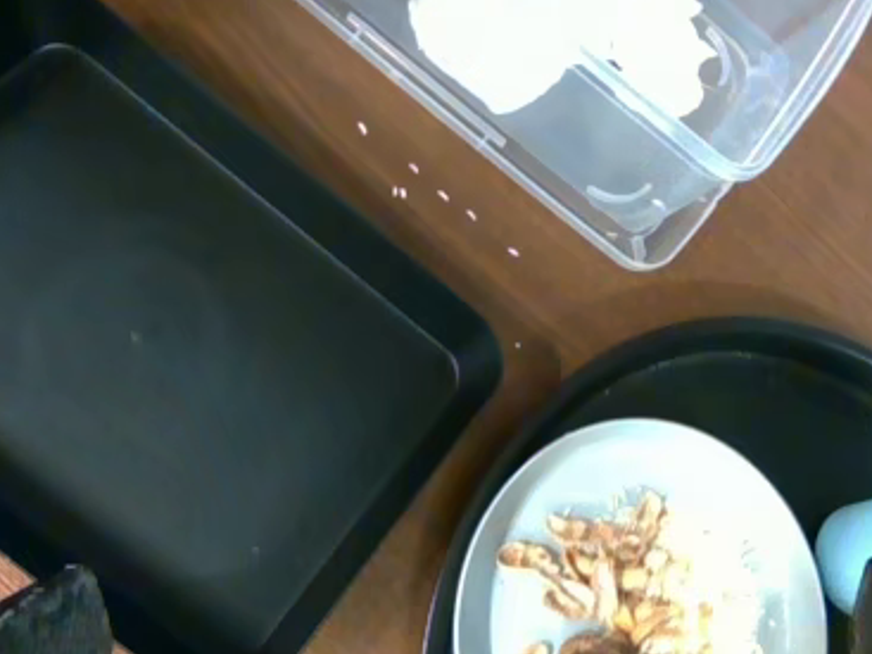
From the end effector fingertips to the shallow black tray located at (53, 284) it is 30.3 cm.
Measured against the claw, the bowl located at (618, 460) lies right.
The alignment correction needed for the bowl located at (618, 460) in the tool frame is 6.4 cm to the right and 14.7 cm down.
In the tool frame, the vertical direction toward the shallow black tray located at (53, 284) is down.
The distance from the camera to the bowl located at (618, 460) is 37.1 cm.
